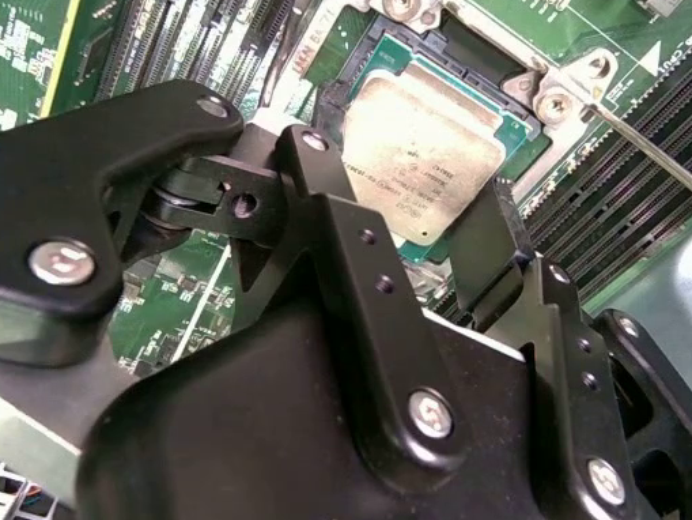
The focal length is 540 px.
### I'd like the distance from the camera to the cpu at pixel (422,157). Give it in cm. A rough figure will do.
~14 centimeters

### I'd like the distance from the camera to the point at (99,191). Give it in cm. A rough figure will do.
~8 centimeters

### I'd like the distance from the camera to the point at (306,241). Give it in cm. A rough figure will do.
~9 centimeters

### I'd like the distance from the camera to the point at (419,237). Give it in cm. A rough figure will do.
~16 centimeters

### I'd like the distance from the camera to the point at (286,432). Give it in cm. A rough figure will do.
~6 centimeters

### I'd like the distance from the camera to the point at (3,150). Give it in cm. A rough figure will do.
~7 centimeters

